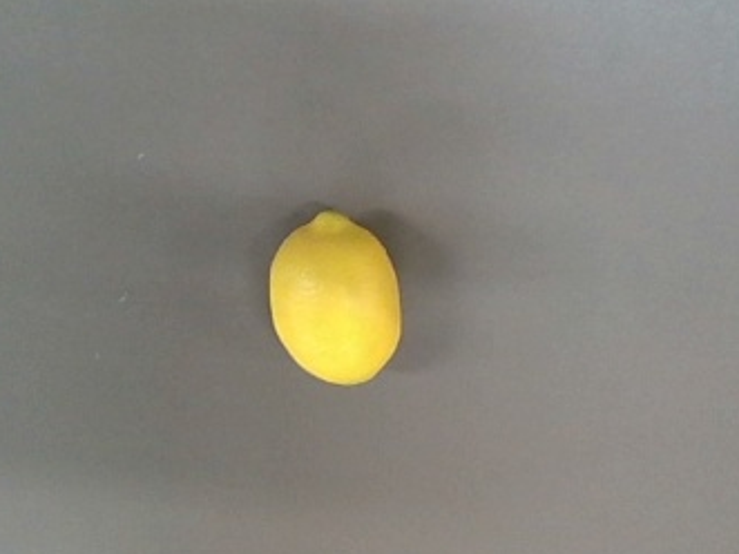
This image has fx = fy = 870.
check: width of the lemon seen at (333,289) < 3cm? no
